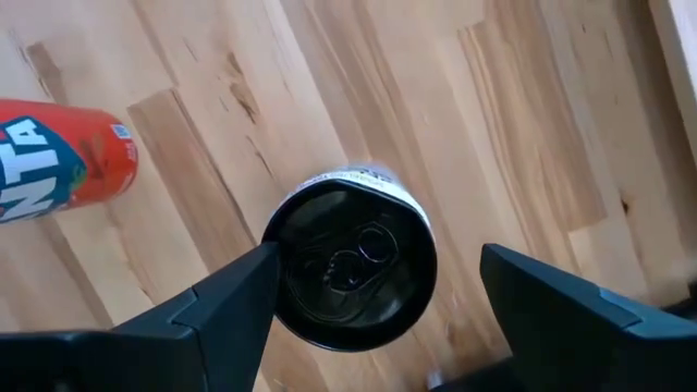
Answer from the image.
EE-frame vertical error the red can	1.1 centimeters up
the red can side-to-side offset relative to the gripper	16.7 centimeters to the left
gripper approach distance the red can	9.1 centimeters
